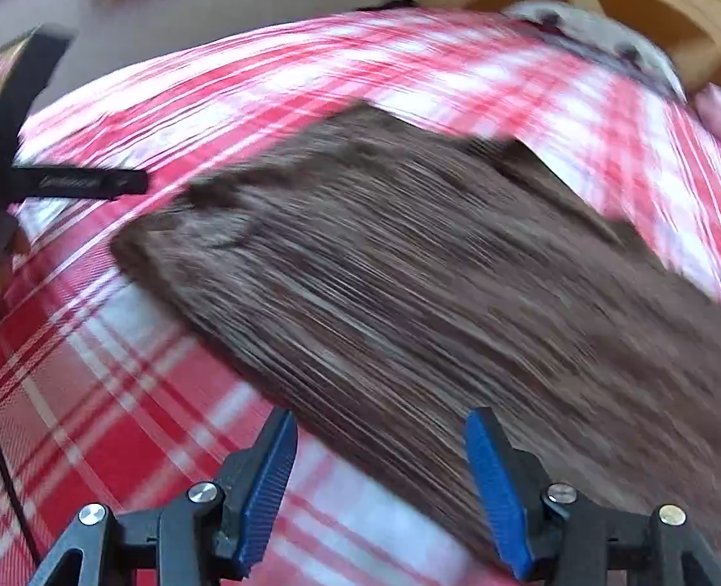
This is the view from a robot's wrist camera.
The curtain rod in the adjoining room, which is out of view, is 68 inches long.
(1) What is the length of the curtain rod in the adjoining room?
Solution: The curtain rod is 68 inches long.
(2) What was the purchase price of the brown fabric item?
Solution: The purchase price cannot be determined from the photo.
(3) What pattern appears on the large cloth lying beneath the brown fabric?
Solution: The large cloth has a red and white plaid pattern.
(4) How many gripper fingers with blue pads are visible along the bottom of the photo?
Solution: Two gripper fingers.
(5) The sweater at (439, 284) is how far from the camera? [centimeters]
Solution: 21.0cm
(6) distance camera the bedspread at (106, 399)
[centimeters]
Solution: 15.3cm
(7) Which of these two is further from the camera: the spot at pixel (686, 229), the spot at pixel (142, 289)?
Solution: The spot at pixel (686, 229)
